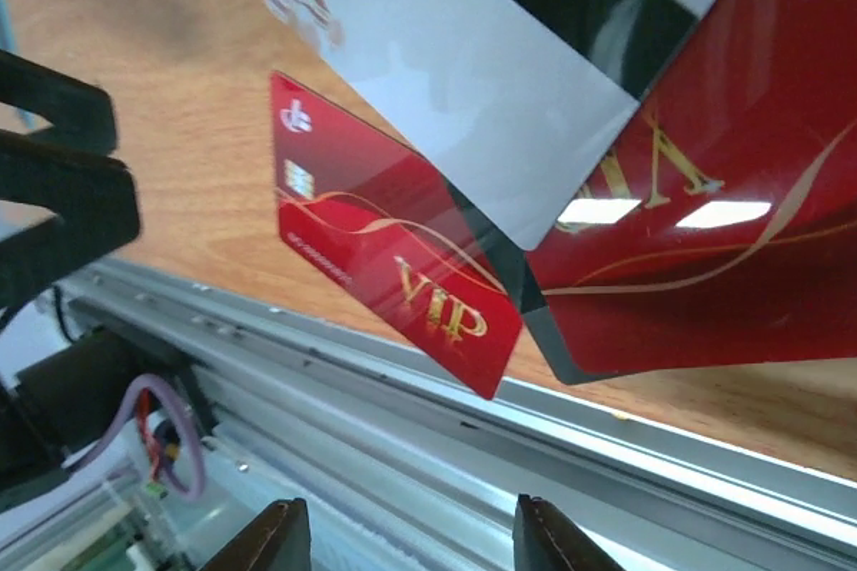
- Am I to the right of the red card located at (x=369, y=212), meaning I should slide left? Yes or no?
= yes
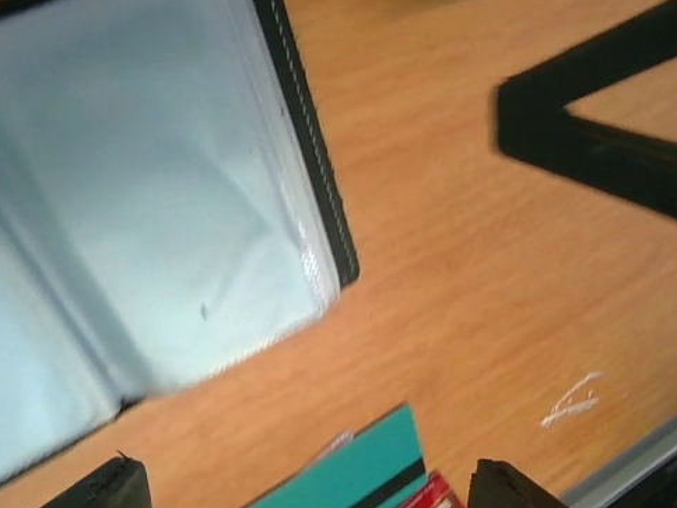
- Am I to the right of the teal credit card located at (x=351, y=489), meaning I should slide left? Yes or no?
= no
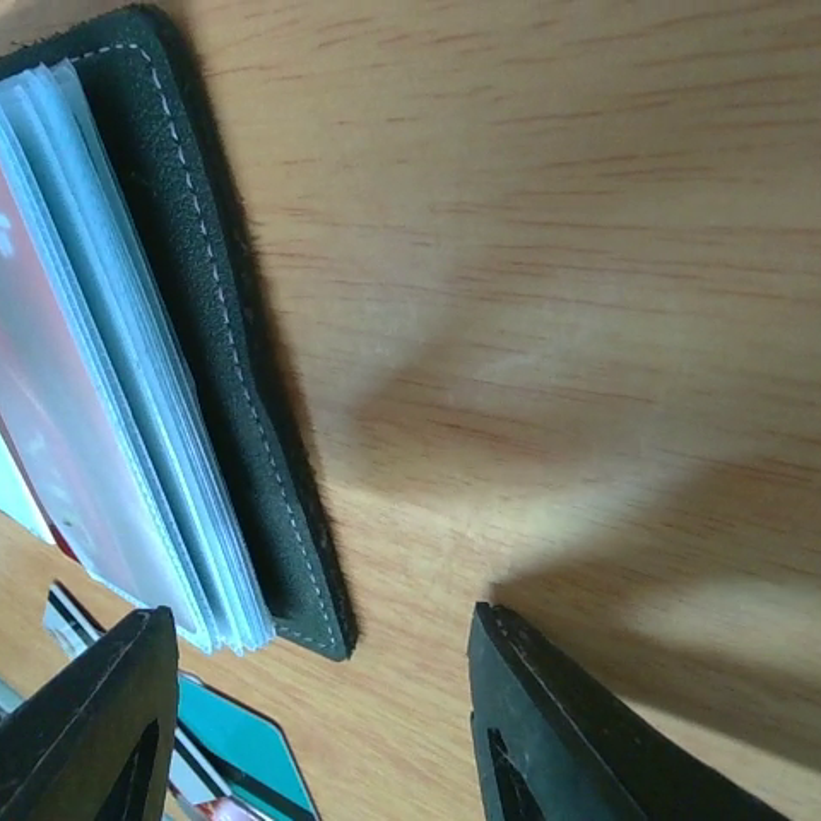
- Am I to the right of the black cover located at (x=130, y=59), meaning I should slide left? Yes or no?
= yes
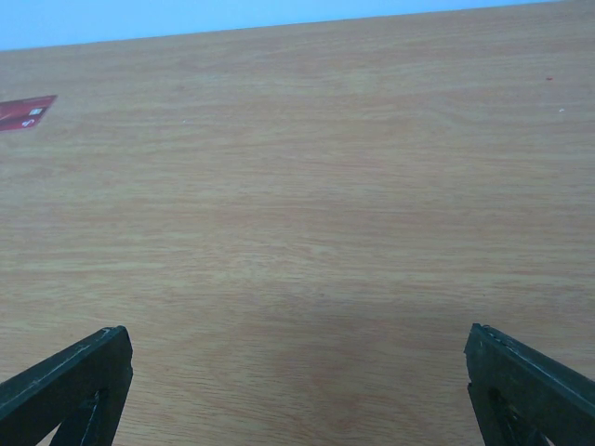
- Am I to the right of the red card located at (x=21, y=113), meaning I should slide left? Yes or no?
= yes
